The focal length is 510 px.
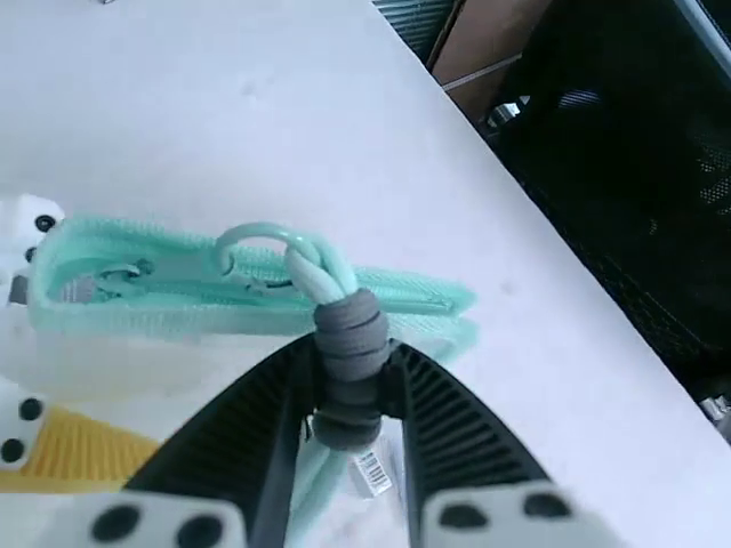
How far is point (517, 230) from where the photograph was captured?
19.41 inches

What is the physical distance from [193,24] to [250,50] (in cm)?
5.0

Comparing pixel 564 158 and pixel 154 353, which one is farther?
pixel 564 158

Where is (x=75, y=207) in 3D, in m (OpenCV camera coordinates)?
(-0.195, -0.044, 0.336)

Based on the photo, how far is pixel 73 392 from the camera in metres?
0.302

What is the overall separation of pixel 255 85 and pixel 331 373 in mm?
375

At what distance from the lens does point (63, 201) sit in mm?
334

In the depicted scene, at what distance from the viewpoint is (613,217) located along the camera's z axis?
0.606 meters

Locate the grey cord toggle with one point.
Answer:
[345, 325]

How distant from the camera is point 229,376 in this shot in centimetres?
33.7

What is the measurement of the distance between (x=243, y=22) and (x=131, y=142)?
0.171 meters

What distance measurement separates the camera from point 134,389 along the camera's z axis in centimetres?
31.5

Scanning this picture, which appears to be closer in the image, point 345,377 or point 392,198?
point 345,377

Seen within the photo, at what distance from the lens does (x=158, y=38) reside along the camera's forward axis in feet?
1.373

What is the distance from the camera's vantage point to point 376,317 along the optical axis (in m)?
0.129

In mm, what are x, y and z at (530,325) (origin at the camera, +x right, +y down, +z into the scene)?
(133, 45, 447)

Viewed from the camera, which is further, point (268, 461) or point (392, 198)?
point (392, 198)

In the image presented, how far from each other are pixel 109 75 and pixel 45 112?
5.6cm
